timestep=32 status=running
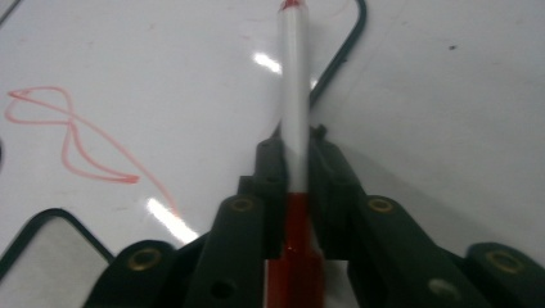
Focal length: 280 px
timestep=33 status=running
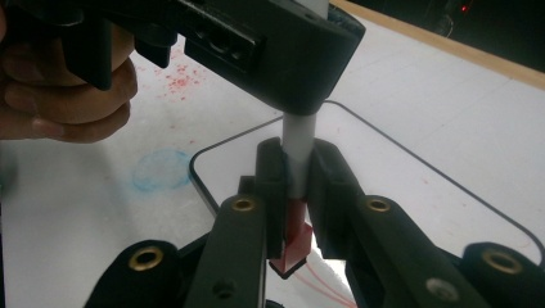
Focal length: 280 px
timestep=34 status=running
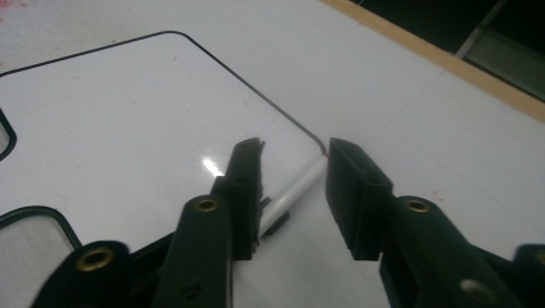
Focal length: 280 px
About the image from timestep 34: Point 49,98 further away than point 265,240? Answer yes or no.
Yes

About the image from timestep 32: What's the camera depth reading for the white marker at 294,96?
96 millimeters

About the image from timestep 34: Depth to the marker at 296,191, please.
182 millimeters

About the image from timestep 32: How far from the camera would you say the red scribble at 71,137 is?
142 millimeters

